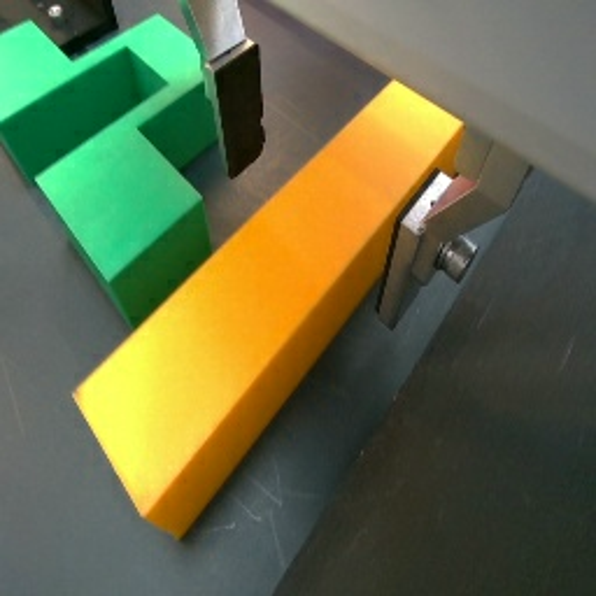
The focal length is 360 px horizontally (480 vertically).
The spot at pixel x=494, y=317 is at a depth of thirteen centimetres.
Comparing the spot at pixel x=327, y=189 with the spot at pixel x=399, y=96, the object at greater depth is the spot at pixel x=399, y=96.
A string stretched from the spot at pixel x=117, y=310 to the spot at pixel x=494, y=317 would measure sixteen centimetres.
